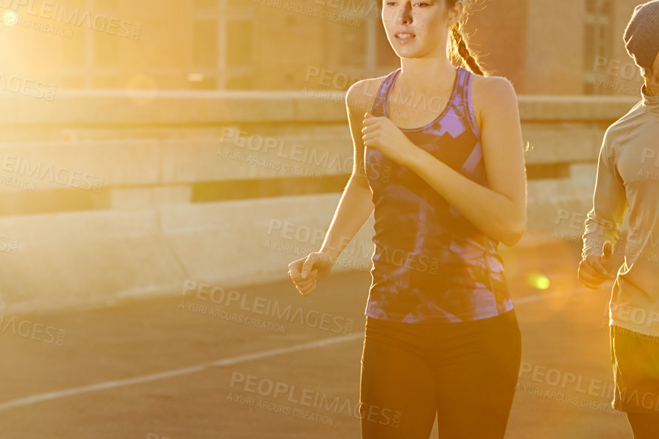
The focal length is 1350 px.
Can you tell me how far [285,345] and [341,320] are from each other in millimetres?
1454

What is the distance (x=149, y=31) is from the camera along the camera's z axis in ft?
163

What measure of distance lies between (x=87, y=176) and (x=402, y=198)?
9.49 meters

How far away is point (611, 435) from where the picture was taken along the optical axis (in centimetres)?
780

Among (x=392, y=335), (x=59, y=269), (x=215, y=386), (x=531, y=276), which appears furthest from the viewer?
(x=531, y=276)

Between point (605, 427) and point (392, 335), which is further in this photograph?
point (605, 427)

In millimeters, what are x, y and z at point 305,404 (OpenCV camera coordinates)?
(-151, 1156, 8463)

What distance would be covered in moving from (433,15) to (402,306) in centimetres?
88

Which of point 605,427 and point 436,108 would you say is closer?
point 436,108

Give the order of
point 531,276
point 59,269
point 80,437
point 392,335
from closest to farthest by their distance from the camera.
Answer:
point 392,335 < point 80,437 < point 59,269 < point 531,276

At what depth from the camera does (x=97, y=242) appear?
495 inches

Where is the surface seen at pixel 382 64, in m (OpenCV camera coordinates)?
(1.85, -5.45, 47.39)

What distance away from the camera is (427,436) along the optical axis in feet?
13.3

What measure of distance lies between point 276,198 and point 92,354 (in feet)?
17.6

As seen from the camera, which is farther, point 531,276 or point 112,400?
point 531,276

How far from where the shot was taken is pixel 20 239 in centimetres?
1177

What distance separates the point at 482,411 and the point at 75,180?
374 inches

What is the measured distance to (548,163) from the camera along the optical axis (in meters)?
23.0

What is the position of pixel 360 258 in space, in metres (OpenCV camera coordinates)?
(0.36, 0.46, 15.90)

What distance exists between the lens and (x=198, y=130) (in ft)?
53.0

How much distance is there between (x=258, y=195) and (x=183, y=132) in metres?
4.16

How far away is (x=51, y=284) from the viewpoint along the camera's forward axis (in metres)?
11.9

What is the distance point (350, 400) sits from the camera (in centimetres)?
866
